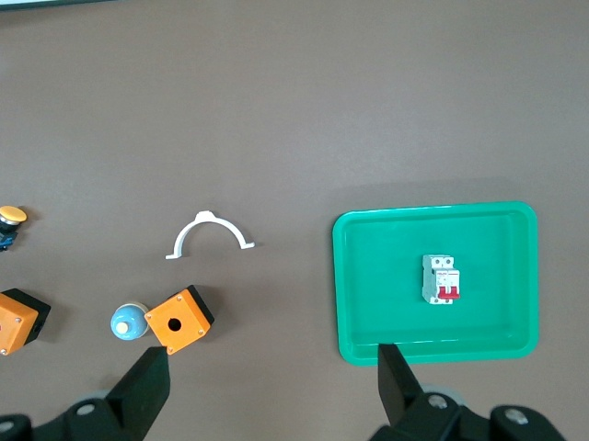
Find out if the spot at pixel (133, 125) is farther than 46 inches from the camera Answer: no
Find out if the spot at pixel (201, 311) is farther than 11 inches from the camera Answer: yes
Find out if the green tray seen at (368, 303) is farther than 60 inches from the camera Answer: no
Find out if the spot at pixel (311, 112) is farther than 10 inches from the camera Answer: yes
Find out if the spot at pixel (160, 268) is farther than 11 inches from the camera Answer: yes
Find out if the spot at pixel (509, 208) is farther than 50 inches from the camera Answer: no
